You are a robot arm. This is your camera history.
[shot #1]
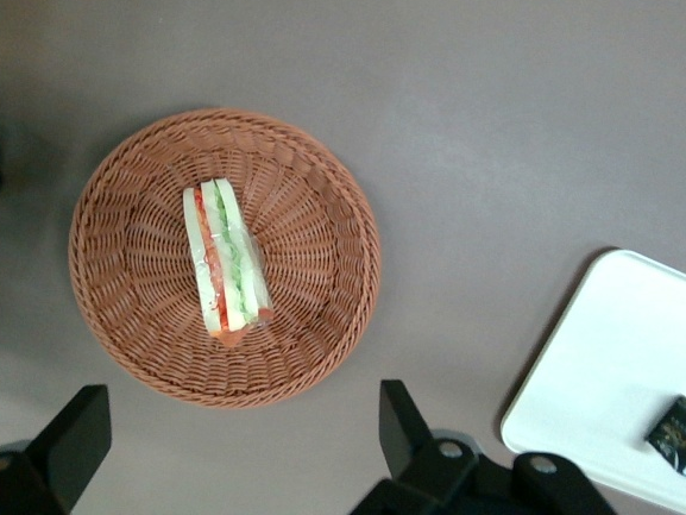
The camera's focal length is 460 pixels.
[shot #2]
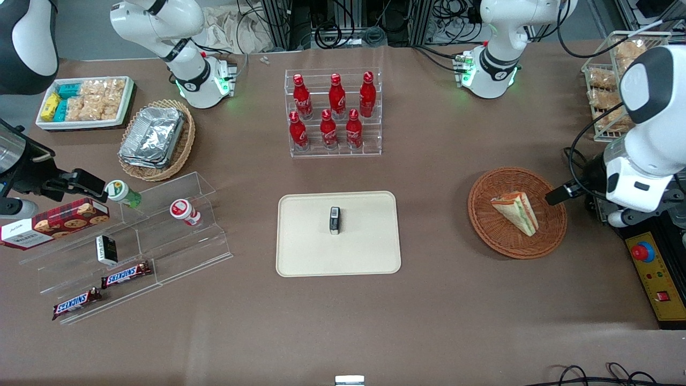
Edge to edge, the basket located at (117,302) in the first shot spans 292 millimetres.
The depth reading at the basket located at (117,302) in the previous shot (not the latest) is 468 millimetres.
